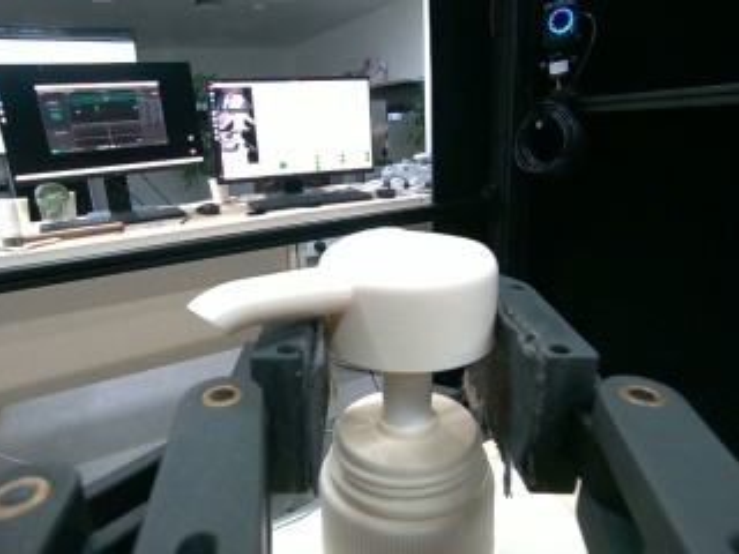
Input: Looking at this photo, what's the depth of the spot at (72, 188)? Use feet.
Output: From the lens, the spot at (72, 188) is about 5.8 ft away.
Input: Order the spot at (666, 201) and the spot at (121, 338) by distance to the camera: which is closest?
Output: Looking at the spot at (666, 201) and the spot at (121, 338), the camera sits closer to the spot at (666, 201).
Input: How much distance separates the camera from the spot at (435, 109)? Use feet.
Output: The distance from the camera to the spot at (435, 109) is 4.4 ft.
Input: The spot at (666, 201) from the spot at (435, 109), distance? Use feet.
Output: As the crow flies, the spot at (666, 201) to the spot at (435, 109) is 2.0 ft.
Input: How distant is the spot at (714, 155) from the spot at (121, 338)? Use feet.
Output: distance from the spot at (121, 338) to the spot at (714, 155) is roughly 5.2 ft
